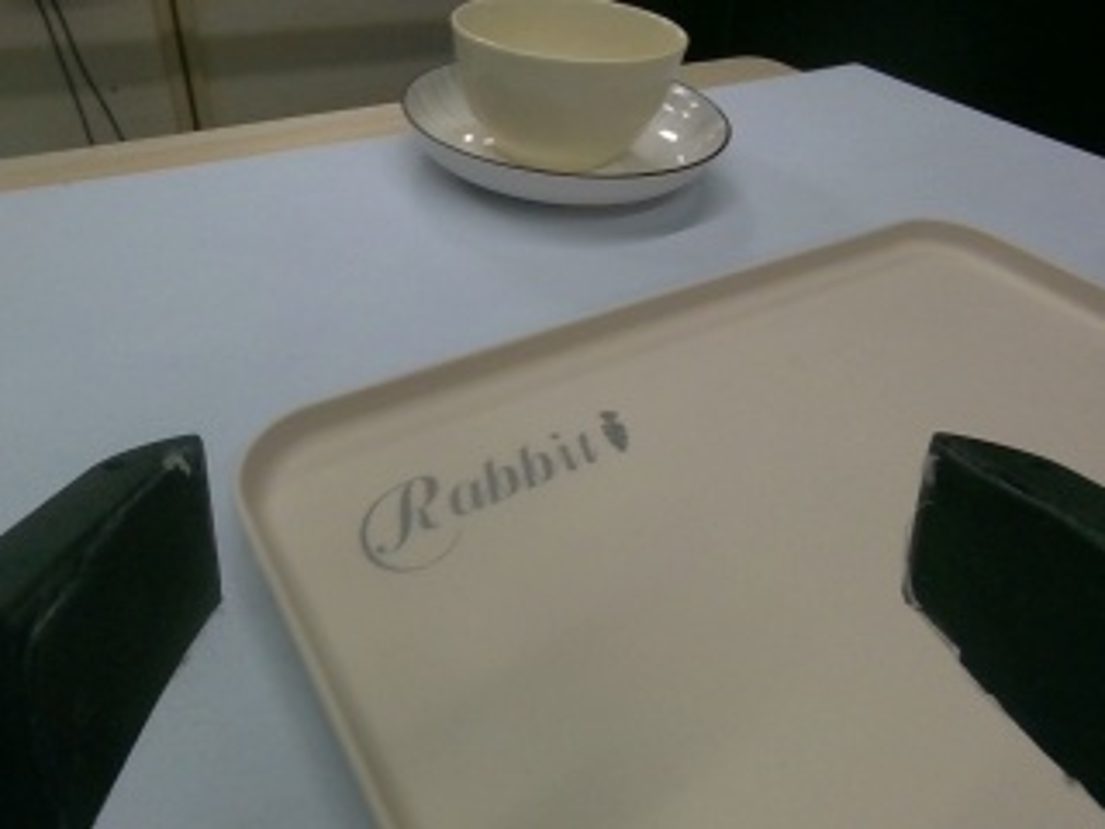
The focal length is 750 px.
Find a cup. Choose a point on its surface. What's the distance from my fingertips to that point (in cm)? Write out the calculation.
Where the fingertips would meet: pixel (547, 464), depth ≈ 11.4 cm
Cup: pixel (599, 70), depth ≈ 34.5 cm
Forward = object depth - fingertip depth = 34.5 - 11.4 = 23.1 cm
Right of the fingertips ≈ 4.4 cm
Down from the fingertips ≈ -16.6 cm
Distance = √(forward² + right² + down²) = √(23.1² + 4.4² + (-16.6)²) = 28.8 cm
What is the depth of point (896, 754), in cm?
18.4
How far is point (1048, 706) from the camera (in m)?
0.071
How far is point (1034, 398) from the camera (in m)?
0.296
